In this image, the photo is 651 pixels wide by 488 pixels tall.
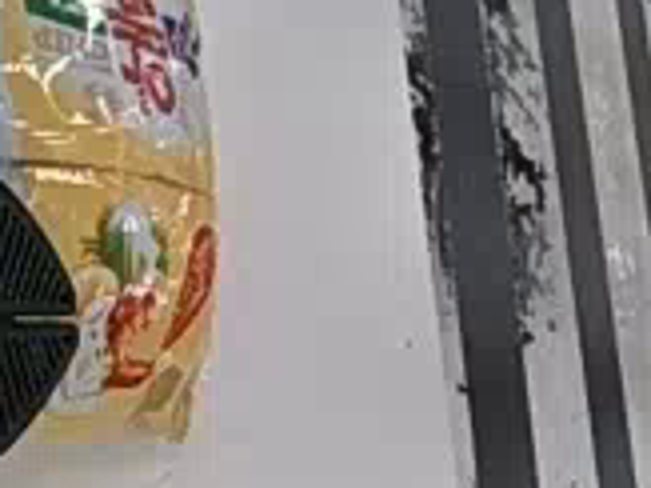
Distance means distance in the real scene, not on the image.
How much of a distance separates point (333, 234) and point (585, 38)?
3.00 m

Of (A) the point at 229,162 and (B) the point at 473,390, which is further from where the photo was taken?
(B) the point at 473,390

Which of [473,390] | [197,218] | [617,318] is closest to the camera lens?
[197,218]

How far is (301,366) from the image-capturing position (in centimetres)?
40.3

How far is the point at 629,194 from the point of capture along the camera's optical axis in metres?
3.29

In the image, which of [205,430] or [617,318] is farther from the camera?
[617,318]

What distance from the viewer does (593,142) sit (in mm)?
3064

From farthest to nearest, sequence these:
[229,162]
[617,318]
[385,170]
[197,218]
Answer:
1. [617,318]
2. [385,170]
3. [229,162]
4. [197,218]

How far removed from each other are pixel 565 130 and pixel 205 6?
261.7cm

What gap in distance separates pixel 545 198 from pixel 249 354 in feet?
7.72

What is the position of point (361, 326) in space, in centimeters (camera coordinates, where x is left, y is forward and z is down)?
(-1.9, 44.9, 4.3)

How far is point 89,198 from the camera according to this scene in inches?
9.63

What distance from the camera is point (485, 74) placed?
8.052ft

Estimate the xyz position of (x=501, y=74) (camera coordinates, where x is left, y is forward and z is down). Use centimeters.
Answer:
(-50.8, 253.8, -48.7)

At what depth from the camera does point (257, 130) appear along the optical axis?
1.366ft

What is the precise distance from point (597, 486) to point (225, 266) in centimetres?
241.2

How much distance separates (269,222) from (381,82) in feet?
0.49

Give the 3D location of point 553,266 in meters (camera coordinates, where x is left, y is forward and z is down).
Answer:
(-0.678, 2.575, 0.068)

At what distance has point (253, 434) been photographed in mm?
368

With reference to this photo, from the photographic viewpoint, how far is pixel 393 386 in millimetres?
459

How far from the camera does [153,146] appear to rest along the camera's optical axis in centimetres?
26.6

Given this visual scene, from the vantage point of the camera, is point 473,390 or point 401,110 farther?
point 473,390

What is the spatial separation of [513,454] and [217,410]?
192.7 cm
